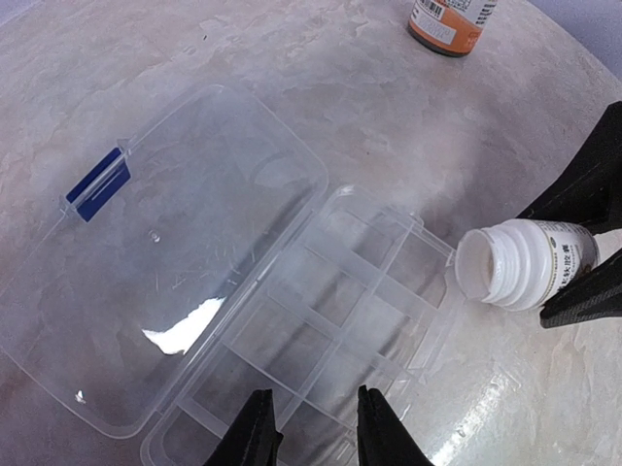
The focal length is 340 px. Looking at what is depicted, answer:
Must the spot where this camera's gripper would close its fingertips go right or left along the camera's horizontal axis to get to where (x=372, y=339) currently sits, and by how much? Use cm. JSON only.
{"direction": "right", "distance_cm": 2.2}

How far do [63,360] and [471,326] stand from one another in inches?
6.74

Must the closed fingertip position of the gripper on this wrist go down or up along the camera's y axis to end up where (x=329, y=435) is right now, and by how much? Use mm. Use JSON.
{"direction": "down", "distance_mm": 23}

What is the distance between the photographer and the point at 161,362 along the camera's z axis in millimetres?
113

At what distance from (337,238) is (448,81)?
0.141 meters

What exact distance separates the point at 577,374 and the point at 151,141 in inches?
9.67

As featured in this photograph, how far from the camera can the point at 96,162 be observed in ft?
0.469

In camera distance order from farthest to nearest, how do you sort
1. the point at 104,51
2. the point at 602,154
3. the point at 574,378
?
the point at 104,51 > the point at 574,378 > the point at 602,154

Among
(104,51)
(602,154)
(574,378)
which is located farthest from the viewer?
(104,51)

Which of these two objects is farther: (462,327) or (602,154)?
(462,327)

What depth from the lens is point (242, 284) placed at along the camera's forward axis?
13.0 centimetres

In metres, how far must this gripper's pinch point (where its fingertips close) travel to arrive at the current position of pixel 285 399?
0.025

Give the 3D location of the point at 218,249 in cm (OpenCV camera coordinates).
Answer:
(-3.8, 0.7, 13.4)

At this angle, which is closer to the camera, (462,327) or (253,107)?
(462,327)

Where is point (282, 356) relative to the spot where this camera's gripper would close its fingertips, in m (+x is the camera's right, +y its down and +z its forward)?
(-0.012, -0.005, 0.026)

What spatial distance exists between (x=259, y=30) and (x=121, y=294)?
179mm

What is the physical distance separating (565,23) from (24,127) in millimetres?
634

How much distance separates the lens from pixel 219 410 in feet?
0.359

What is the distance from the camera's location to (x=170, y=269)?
12.8 cm

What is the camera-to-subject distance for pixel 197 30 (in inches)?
7.53

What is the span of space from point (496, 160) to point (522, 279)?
103 millimetres

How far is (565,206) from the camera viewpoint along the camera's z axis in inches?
4.31

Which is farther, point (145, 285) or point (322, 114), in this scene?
point (322, 114)

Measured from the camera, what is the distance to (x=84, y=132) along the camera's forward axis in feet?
0.491

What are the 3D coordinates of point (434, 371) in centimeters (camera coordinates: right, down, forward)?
(4.9, 5.5, 12.4)

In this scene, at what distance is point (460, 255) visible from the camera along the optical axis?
0.375ft

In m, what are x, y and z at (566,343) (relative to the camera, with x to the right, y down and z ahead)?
(0.129, 0.056, 0.135)
